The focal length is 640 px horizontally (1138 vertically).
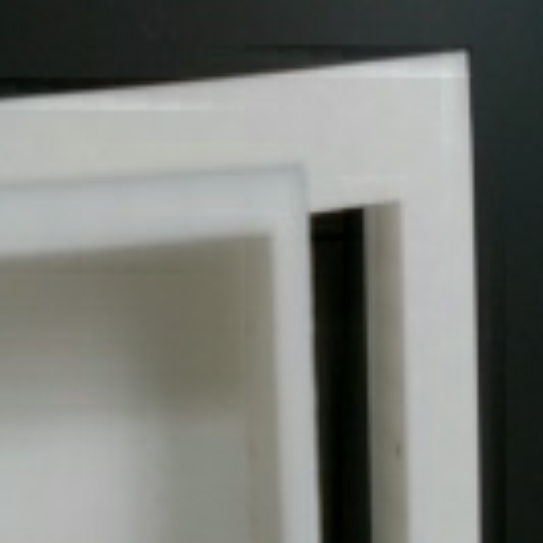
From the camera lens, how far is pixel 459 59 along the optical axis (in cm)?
17.4

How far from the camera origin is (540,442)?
0.213 meters

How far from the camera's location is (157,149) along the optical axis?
157 mm

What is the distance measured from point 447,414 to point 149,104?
0.296 ft

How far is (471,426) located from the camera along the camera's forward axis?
0.574 feet

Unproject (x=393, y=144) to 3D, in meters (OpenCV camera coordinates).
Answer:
(0.032, -0.018, 0.170)

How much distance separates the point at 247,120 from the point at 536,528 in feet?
0.418

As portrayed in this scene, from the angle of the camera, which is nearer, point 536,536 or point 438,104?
point 438,104

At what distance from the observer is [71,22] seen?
0.595 ft

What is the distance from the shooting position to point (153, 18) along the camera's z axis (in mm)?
186

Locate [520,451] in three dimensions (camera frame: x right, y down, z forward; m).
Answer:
(0.081, 0.033, 0.212)

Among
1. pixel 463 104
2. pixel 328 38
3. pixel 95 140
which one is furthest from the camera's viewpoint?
pixel 328 38

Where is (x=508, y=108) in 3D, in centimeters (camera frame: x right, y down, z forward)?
(7.5, -2.9, 20.9)

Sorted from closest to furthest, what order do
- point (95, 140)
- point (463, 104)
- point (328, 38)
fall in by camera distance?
point (95, 140), point (463, 104), point (328, 38)

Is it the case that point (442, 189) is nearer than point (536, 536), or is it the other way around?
point (442, 189)

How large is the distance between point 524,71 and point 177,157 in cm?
11.6

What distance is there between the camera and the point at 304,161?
0.165 meters

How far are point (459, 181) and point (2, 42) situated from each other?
0.412 ft

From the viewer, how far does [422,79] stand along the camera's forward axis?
17.1 centimetres

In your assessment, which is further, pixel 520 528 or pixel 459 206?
pixel 520 528

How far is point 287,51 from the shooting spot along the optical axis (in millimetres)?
194

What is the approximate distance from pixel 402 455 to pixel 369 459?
0.084 ft

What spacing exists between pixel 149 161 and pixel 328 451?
3.07 inches
